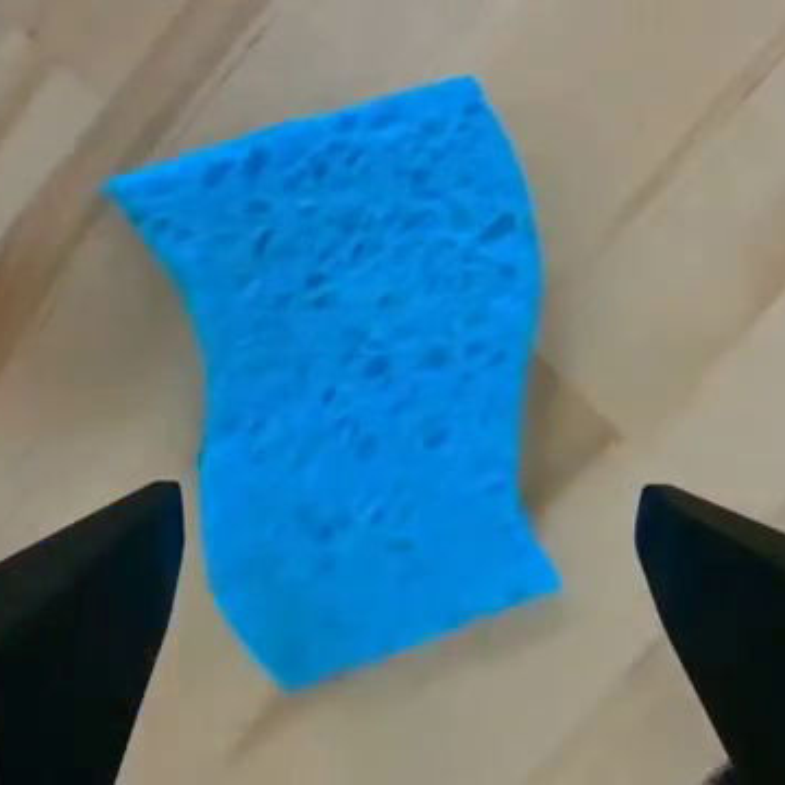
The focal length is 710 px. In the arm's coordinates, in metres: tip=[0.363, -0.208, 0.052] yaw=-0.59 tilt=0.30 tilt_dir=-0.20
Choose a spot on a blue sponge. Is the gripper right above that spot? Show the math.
Blue sponge: at (365, 358)
Where the gripper would land: (371, 464)
Error right in the picture ≈ 0.000 m
Error up in the picture ≈ 0.020 m
Picture right, in the arm's axes = (cos(yaw), sin(yaw)) = (cos(-0.59), sin(-0.59)) = (0.831, -0.556)
Picture up, in the arm's axes = (-sin(yaw), cos(yaw)) = (0.556, 0.831)
Move = error right × picture right + error up × picture up = 0.000 × (0.831, -0.556) + 0.020 × (0.556, 0.831) = (0.011, 0.017) m
New position = tip + move = (0.363, -0.208) + (0.011, 0.017) = (0.374, -0.191) m
Length of the move = √(0.011² + 0.017²) = 0.02025 m
Lined up (within 0.02 m)? 0.02025 ≥ 0.02, so no
